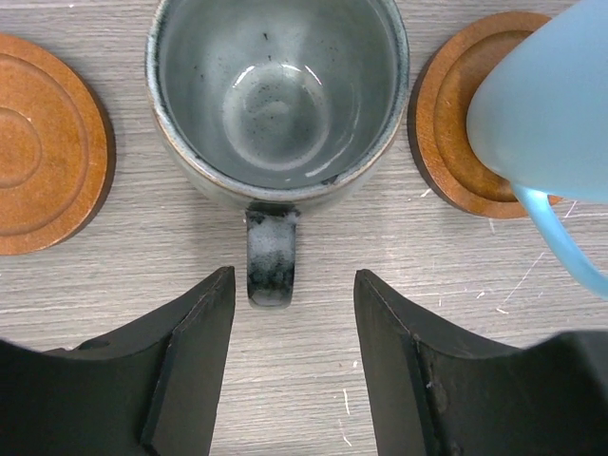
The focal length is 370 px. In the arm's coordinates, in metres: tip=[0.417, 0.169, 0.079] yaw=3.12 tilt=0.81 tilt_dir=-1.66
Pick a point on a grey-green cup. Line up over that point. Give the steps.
Grey-green cup: at (277, 95)
Spot straight below the gripper: (293, 276)
Offset right in the picture ≈ -0.005 m
Offset up in the picture ≈ 0.085 m
Picture right, in the arm's axes = (cos(yaw), sin(yaw)) = (cos(3.12), sin(3.12)) = (-1.000, 0.022)
Picture up, in the arm's axes = (-sin(yaw), cos(yaw)) = (-0.022, -1.000)
Move = offset right × picture right + offset up × picture up = -0.005 × (-1.000, 0.022) + 0.085 × (-0.022, -1.000) = (0.003, -0.085) m
Target = tip + move = (0.417, 0.169) + (0.003, -0.085) = (0.420, 0.084) m
Length of the move = √(0.003² + (-0.085)²) = 0.085 m
Lined up before the move (within 0.02 m)? 0.085 ≥ 0.02, so no
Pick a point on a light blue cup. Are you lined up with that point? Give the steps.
Light blue cup: at (537, 119)
Spot straight below the gripper: (293, 276)
Offset right in the picture ≈ 0.090 m
Offset up in the picture ≈ 0.060 m
Picture right, in the arm's axes = (cos(yaw), sin(yaw)) = (cos(3.12), sin(3.12)) = (-1.000, 0.022)
Picture up, in the arm's axes = (-sin(yaw), cos(yaw)) = (-0.022, -1.000)
Move = offset right × picture right + offset up × picture up = 0.090 × (-1.000, 0.022) + 0.060 × (-0.022, -1.000) = (-0.091, -0.058) m
Target = tip + move = (0.417, 0.169) + (-0.091, -0.058) = (0.326, 0.111) m
Length of the move = √((-0.091)² + (-0.058)²) = 0.108 m
Lined up (within 0.02 m)? 0.108 ≥ 0.02, so no
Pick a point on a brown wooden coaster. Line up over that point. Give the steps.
Brown wooden coaster: at (58, 154)
Spot straight below the gripper: (293, 276)
Offset right in the picture ≈ -0.118 m
Offset up in the picture ≈ 0.055 m
Picture right, in the arm's axes = (cos(yaw), sin(yaw)) = (cos(3.12), sin(3.12)) = (-1.000, 0.022)
Picture up, in the arm's axes = (-sin(yaw), cos(yaw)) = (-0.022, -1.000)
Move = offset right × picture right + offset up × picture up = -0.118 × (-1.000, 0.022) + 0.055 × (-0.022, -1.000) = (0.117, -0.058) m
Target = tip + move = (0.417, 0.169) + (0.117, -0.058) = (0.534, 0.111) m
Length of the move = √(0.117² + (-0.058)²) = 0.131 m
Lined up before the move (within 0.02 m)? 0.131 ≥ 0.02, so no
